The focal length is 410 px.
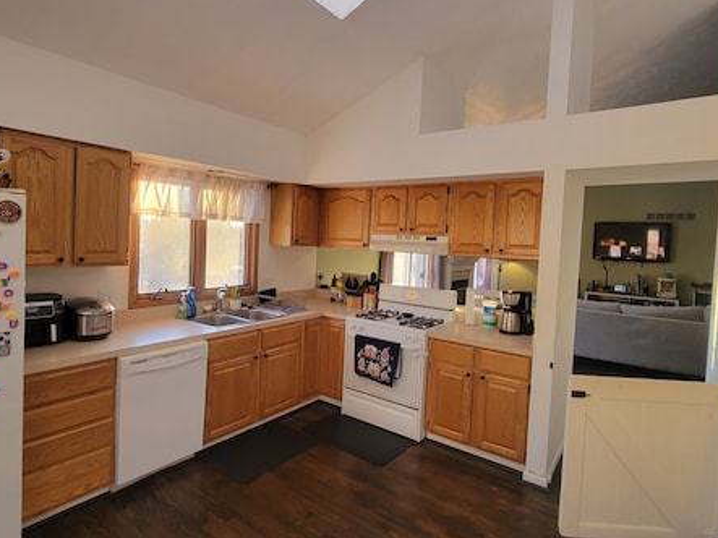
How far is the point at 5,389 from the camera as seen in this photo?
167 cm

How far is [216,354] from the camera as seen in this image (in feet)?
9.25

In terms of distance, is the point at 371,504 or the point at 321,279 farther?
the point at 321,279

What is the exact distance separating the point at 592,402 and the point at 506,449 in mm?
808

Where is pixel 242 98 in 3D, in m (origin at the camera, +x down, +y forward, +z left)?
(-1.31, 3.04, 0.91)

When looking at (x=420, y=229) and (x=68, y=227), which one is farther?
(x=420, y=229)

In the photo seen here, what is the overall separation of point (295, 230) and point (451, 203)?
1.44 metres

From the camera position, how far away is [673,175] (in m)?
2.76

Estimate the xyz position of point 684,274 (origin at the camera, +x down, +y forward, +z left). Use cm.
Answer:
(6, 684, -485)

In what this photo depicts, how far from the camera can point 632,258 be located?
23.1ft

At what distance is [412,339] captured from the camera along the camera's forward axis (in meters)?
3.23

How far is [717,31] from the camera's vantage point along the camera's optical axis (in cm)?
342

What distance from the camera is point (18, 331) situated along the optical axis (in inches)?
67.3

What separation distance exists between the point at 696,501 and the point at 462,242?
76.0 inches

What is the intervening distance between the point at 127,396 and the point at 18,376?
629mm

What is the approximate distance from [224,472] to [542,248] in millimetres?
2470

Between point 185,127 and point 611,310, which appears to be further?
point 611,310

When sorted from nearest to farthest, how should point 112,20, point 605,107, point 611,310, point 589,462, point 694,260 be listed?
point 112,20 → point 589,462 → point 605,107 → point 611,310 → point 694,260

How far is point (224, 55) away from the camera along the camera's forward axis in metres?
2.57

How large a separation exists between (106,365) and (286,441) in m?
1.44

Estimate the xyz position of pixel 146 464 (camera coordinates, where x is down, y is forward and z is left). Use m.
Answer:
(1.17, 2.41, 1.29)

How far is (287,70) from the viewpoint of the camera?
292 cm

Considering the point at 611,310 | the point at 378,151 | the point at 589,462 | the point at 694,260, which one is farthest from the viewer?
the point at 694,260
